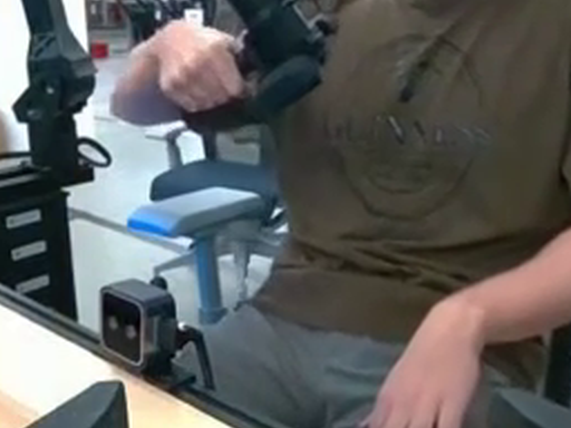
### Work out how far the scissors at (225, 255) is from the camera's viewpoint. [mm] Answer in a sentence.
I can't find the scissors in this picture.

